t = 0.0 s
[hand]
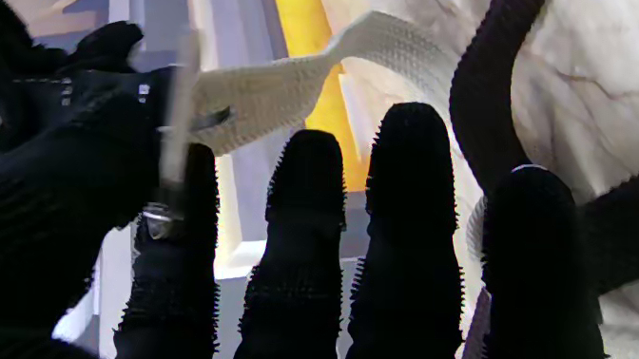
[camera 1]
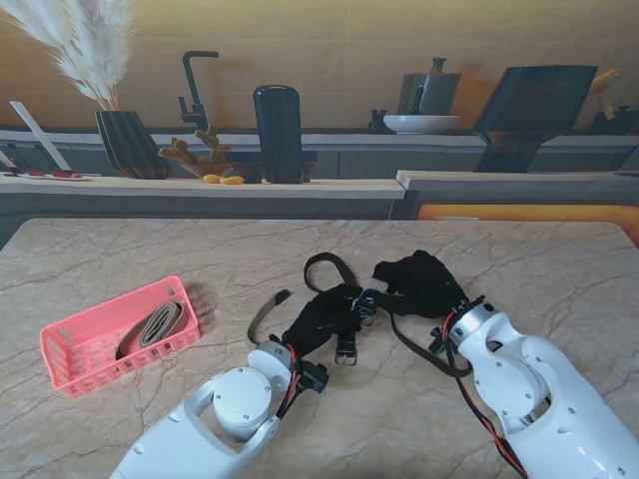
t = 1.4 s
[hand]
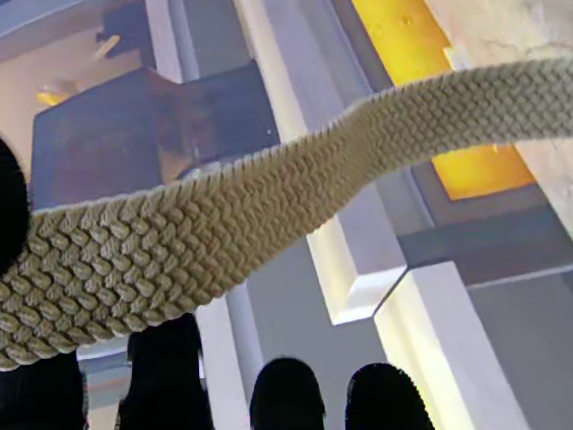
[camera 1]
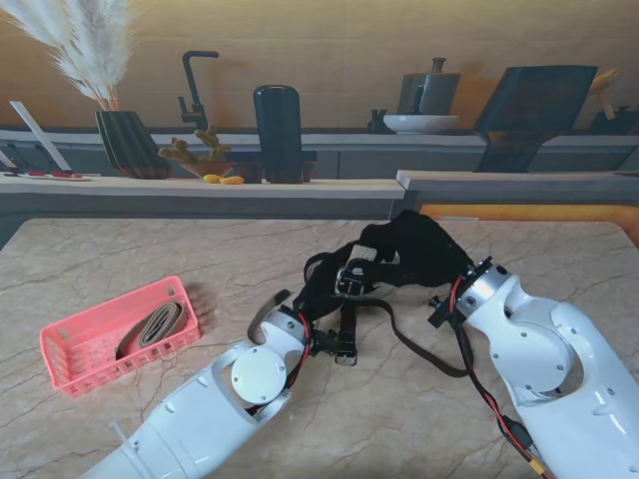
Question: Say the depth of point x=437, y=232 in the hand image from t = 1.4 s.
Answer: Approximately 465 millimetres

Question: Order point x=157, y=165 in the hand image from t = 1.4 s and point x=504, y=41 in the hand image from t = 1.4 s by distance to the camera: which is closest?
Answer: Point x=504, y=41 in the hand image from t = 1.4 s

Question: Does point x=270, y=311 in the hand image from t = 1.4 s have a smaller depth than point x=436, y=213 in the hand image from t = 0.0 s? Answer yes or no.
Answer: No

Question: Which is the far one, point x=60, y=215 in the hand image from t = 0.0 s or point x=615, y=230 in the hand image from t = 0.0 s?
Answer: Point x=615, y=230 in the hand image from t = 0.0 s

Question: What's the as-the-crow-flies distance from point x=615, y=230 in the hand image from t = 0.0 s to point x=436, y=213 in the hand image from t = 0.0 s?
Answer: Approximately 112 millimetres

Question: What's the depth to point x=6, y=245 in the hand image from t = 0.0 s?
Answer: Approximately 60 millimetres

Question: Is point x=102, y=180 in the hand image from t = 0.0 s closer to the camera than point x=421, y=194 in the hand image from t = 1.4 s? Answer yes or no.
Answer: Yes

